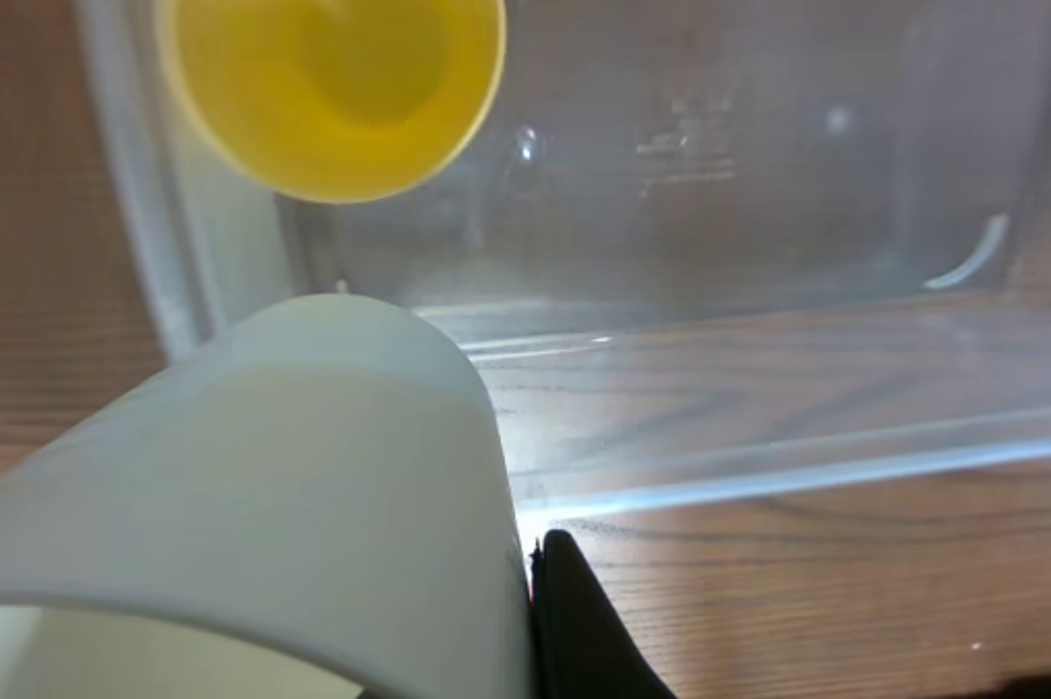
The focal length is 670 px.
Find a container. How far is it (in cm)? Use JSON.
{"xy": [741, 247], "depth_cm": 26.6}
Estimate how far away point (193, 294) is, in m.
0.25
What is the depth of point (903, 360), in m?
0.29
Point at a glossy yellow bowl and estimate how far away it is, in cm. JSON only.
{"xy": [332, 50], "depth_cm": 22.3}
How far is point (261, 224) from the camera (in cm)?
24.7
